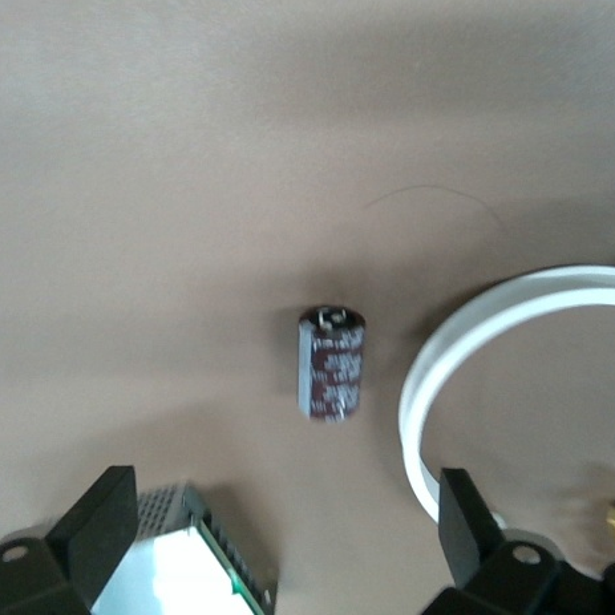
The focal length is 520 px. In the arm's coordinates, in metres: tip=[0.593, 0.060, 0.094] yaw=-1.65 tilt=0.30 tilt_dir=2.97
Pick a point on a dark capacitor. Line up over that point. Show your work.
Dark capacitor: pixel (330, 328)
Where the gripper would land: (301, 376)
Gap right in the picture ~ 0.013 m
Gap up in the picture ~ 0.023 m
Picture right, in the arm's axes = (cos(yaw), sin(yaw)) = (cos(-1.65), sin(-1.65)) = (-0.079, -0.997)
Picture up, in the arm's axes = (-sin(yaw), cos(yaw)) = (0.997, -0.079)
Move = gap right * picture right + gap up * picture up = 0.013 * (-0.079, -0.997) + 0.023 * (0.997, -0.079) = (0.022, -0.015) m
New position = tip + move = (0.593, 0.060) + (0.022, -0.015) = (0.615, 0.045) m
Length of the move = sqrt(0.022**2 + (-0.015)**2) = 0.027 m
Lined up to begin with (within 0.02 m)? 0.027 >= 0.02, so no
